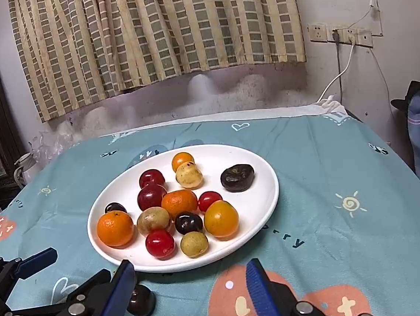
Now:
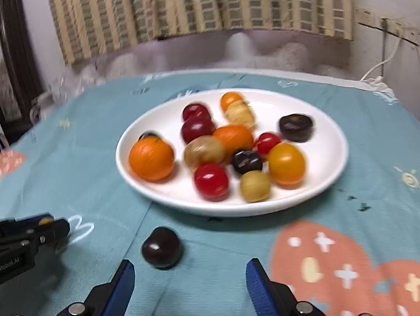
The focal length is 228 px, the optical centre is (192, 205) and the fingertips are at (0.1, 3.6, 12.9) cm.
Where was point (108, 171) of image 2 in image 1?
[85, 238]
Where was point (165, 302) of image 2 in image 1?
out of view
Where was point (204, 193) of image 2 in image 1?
[155, 254]
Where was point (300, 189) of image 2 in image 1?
[236, 238]
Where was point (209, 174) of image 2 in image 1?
[156, 239]
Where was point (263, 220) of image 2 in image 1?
[205, 269]
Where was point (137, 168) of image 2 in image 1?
[103, 238]
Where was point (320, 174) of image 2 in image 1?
[254, 221]
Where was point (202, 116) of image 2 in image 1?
[154, 182]
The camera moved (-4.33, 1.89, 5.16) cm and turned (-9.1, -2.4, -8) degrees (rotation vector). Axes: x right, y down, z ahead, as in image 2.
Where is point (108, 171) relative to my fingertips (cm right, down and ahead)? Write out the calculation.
Same point in image 1: (85, 238)
Lens distortion: too large to triangulate
Depth ≈ 26.8 cm
Right of the camera ≈ -10.4 cm
Down from the camera ≈ -4.2 cm
From the fingertips = (right, down, depth) - fingertips = (-10.4, -4.2, 26.8) - (0.1, 3.6, 12.9) = (-10.5, -7.8, 13.9) cm
Between the fingers? no
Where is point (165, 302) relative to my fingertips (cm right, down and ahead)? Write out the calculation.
Same point in image 1: out of view, so can't triangulate
Depth ≈ 14.7 cm
Right of the camera ≈ -1.9 cm
Down from the camera ≈ 6.7 cm
From the fingertips = (right, down, depth) - fingertips = (-1.9, 6.7, 14.7) - (0.1, 3.6, 12.9) = (-2.0, 3.1, 1.8) cm
Between the fingers? no
